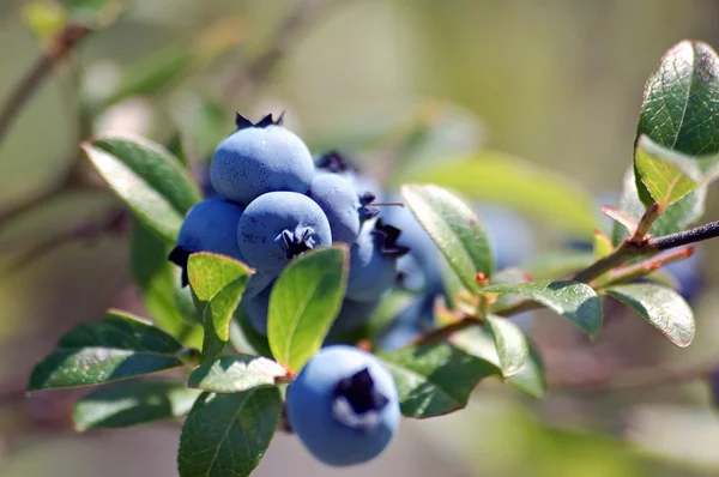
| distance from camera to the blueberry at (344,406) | 4.3 inches. |
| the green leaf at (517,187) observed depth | 6.7 inches. |
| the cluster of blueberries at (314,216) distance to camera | 4.3 inches. |
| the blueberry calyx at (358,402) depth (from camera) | 4.3 inches. |
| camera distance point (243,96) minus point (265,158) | 3.8 inches. |
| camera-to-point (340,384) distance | 4.3 inches. |
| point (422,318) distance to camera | 5.6 inches. |
